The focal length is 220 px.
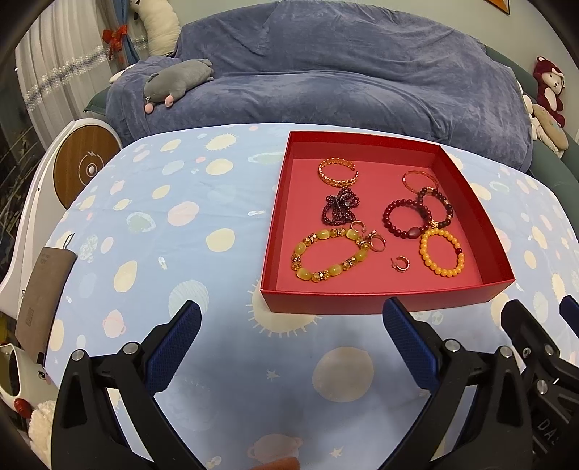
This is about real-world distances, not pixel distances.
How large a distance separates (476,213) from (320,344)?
233mm

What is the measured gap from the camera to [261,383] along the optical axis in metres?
0.150

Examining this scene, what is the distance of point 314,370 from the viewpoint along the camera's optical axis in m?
0.156

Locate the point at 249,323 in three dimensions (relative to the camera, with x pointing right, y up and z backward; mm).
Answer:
(-36, -78, -184)

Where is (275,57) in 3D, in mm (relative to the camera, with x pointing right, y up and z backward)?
(-77, 974, -932)

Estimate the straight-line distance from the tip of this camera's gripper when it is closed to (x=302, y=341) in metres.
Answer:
0.069

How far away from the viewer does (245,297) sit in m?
0.200

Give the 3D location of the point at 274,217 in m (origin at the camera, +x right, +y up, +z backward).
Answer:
(-0.013, 0.015, -0.195)

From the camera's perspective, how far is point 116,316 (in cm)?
18.4

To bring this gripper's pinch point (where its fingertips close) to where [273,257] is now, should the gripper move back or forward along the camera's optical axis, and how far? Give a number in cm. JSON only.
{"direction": "forward", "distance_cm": 5.7}

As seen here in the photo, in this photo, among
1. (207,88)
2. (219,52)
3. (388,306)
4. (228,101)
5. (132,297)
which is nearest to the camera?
(388,306)

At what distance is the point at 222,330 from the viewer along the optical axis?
18.0cm

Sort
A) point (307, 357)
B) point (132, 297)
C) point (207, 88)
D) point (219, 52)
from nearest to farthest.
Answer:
1. point (307, 357)
2. point (132, 297)
3. point (207, 88)
4. point (219, 52)

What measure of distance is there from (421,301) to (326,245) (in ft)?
0.365

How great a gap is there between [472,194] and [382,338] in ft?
0.677

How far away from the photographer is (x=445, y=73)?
72.3cm

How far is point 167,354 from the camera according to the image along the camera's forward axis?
0.212 ft

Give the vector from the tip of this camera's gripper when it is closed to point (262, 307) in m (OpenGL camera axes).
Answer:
(-0.024, -0.030, -0.063)

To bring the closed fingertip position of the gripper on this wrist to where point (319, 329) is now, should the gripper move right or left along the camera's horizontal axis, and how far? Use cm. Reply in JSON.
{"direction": "right", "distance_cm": 2.5}

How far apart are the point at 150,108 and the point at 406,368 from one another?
1.256 meters

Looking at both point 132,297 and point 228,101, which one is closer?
point 132,297

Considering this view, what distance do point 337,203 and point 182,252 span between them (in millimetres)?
188

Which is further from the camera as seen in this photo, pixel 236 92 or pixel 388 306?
pixel 236 92

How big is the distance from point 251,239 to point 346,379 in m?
0.169

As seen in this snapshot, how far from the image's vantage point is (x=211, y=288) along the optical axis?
0.680ft

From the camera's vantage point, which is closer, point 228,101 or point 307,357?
point 307,357

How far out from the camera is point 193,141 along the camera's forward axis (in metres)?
0.412
